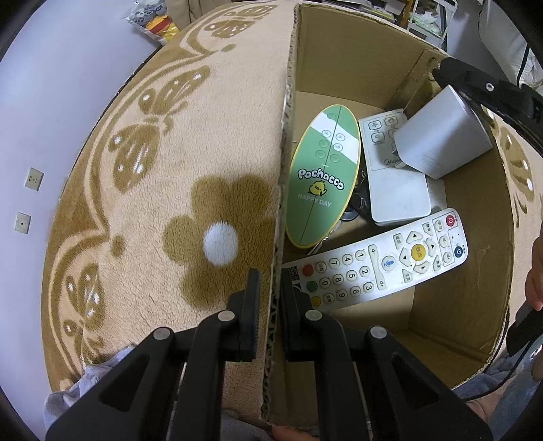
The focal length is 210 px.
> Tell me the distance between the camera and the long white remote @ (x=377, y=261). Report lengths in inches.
around 4.9 inches
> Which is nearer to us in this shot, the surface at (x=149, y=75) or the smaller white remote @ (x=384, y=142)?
the smaller white remote @ (x=384, y=142)
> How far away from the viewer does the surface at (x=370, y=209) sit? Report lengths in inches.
around 6.1 inches
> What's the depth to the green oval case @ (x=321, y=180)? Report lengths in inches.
around 6.2 inches
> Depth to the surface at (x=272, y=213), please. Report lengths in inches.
around 6.8 inches
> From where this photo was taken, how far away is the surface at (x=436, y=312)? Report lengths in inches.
around 4.7 inches
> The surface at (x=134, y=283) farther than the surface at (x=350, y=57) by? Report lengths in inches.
around 1.4 inches
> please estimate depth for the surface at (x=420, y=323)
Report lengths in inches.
around 5.3 inches
